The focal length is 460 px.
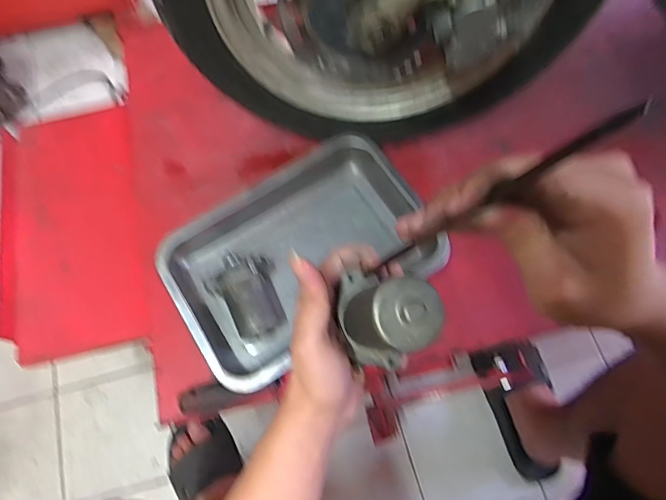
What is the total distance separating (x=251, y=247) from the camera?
590 mm

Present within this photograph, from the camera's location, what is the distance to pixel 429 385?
81.6 cm

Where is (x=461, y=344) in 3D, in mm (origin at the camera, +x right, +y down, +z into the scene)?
(150, 110, 545)

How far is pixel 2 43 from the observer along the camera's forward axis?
41.89 inches

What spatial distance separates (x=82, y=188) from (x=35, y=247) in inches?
3.81

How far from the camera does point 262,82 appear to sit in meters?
0.53

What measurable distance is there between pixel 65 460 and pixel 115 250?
1.527 feet

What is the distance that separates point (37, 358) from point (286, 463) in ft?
1.31

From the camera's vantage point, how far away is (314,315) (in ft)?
0.98

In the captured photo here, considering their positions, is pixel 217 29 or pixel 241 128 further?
pixel 241 128

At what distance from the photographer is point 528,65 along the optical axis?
0.54 meters

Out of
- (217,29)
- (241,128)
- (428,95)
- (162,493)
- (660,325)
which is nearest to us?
(660,325)

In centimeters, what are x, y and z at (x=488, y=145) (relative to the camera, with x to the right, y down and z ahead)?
(21.2, -14.3, 64.0)

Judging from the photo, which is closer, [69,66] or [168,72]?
[168,72]

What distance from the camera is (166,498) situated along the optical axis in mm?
765

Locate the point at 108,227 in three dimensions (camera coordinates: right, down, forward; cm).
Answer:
(-29.4, -2.9, 59.2)

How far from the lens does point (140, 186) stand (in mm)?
617

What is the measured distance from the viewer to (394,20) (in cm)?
39.0

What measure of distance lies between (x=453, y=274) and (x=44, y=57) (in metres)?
1.08

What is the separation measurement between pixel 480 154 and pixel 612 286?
445 millimetres

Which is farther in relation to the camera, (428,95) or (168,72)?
(168,72)

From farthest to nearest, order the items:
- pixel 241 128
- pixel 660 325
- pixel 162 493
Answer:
pixel 162 493
pixel 241 128
pixel 660 325

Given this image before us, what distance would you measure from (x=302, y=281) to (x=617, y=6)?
660 mm
